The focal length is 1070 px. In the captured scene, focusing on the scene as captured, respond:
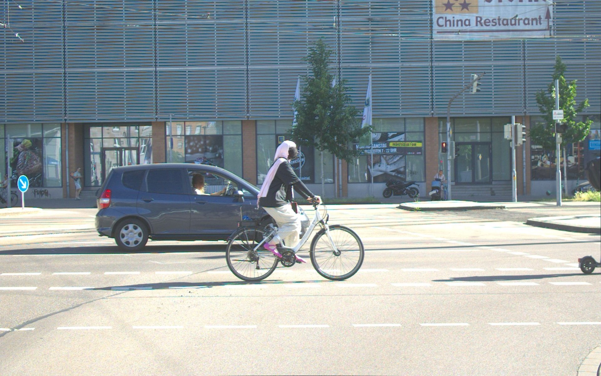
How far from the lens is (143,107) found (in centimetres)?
6298

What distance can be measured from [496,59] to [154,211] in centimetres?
4657

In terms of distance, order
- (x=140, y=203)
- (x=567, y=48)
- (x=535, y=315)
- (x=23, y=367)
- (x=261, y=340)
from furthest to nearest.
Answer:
(x=567, y=48), (x=140, y=203), (x=535, y=315), (x=261, y=340), (x=23, y=367)

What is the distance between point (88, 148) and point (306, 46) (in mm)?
14413

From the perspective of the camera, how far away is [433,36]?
6211 cm

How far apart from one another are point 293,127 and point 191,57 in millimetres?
7193

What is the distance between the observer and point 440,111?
2446 inches

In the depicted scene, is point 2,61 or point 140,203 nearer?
point 140,203

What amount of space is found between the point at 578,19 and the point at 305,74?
16142 mm

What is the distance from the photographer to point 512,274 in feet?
48.8

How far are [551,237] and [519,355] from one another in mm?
13217

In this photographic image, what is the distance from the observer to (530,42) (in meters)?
61.9

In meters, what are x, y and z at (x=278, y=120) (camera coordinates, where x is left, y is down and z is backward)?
(1.16, -3.74, -63.22)

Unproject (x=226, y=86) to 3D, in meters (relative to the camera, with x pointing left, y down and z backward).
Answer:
(4.21, -5.70, -62.66)

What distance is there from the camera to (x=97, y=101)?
63.0 meters

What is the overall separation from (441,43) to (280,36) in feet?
30.6

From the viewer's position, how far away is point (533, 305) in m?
11.9

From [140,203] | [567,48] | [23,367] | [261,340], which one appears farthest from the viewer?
[567,48]

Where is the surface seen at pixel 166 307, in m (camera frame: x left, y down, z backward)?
(1.42, 1.31, -11.45)

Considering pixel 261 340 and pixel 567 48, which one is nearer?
pixel 261 340

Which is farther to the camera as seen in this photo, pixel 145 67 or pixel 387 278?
pixel 145 67

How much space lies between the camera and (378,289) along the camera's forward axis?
43.3ft

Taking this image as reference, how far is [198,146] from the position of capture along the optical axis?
63.4 m
